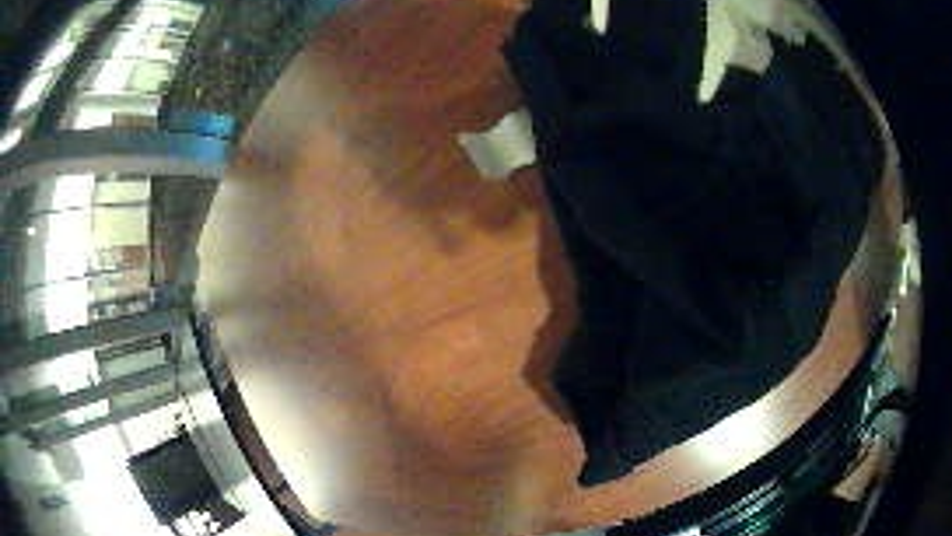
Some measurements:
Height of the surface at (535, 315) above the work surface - 0 in
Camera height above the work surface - 6 in
